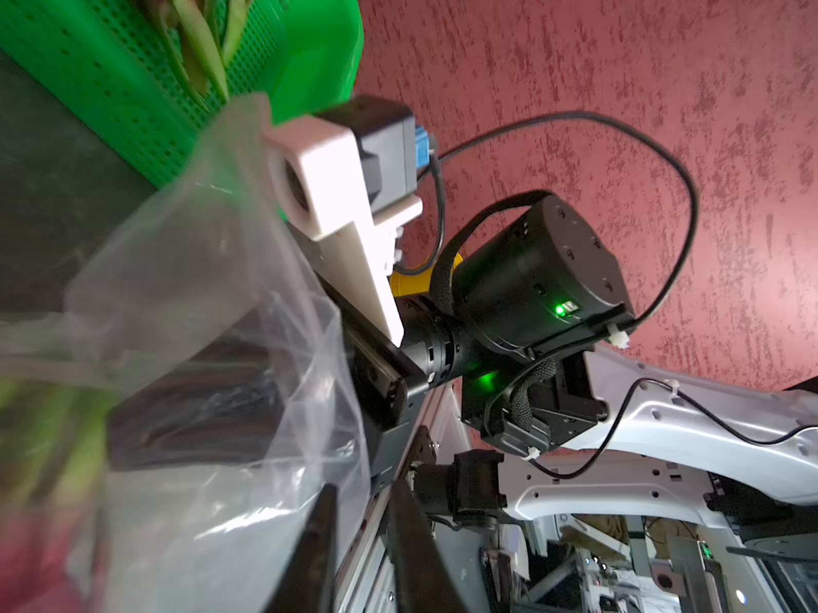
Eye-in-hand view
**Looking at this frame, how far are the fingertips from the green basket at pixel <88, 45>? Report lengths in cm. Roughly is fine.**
Around 20 cm

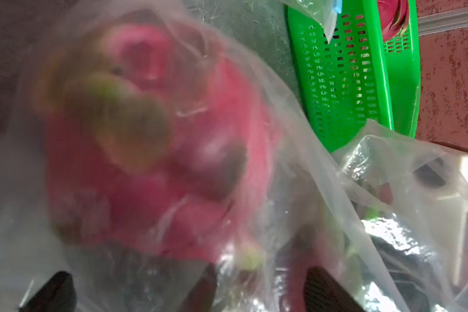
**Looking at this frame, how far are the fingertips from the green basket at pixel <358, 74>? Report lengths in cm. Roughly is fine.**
Around 29 cm

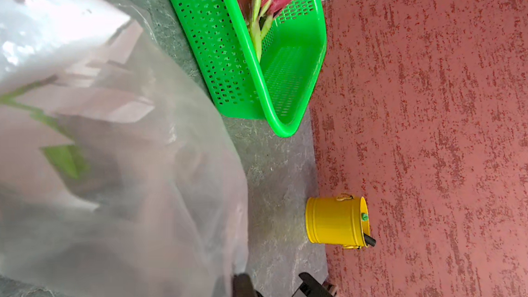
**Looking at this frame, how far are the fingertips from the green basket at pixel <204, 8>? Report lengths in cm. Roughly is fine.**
Around 29 cm

